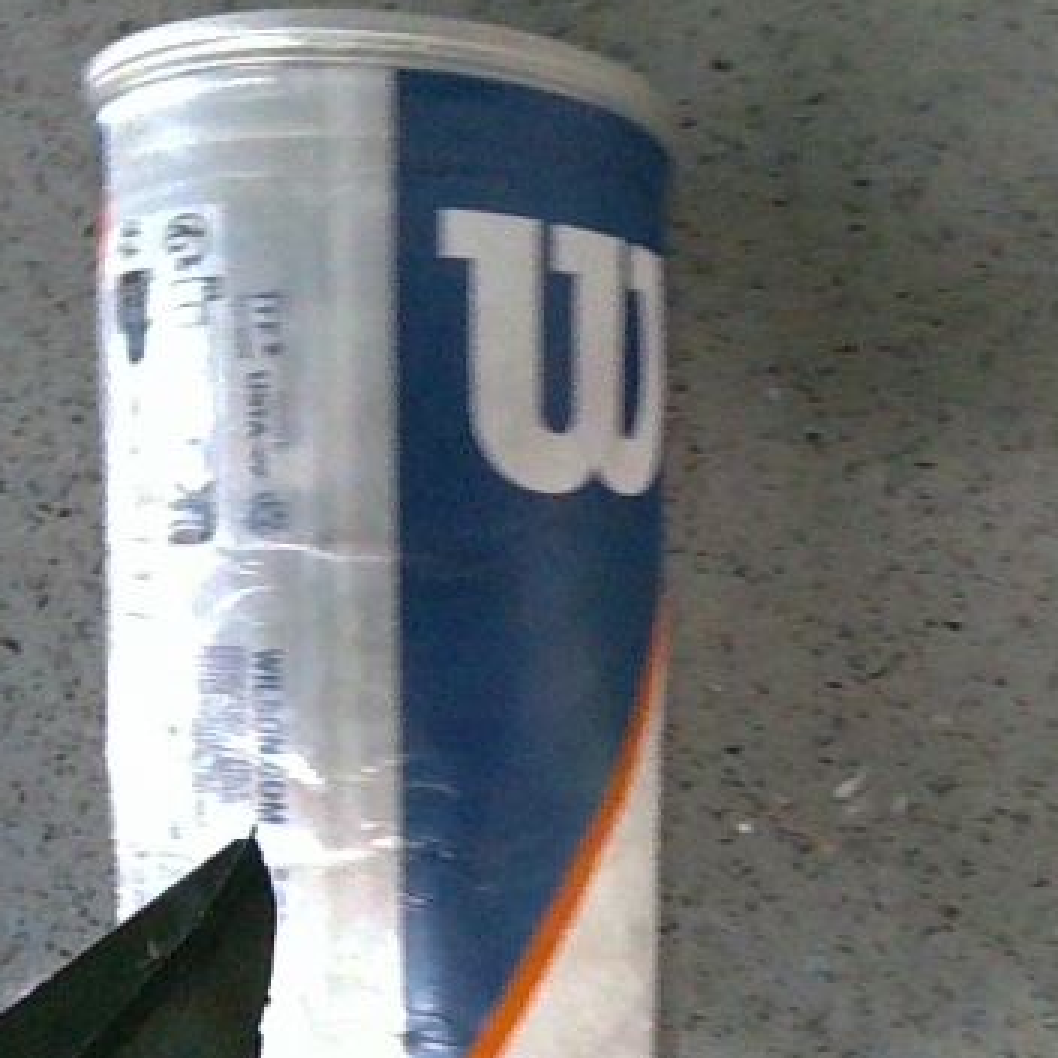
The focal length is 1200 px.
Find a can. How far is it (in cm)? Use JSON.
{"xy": [386, 229], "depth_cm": 12.4}
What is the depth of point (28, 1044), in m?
0.074
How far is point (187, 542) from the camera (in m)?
0.131
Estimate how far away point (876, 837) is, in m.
0.196
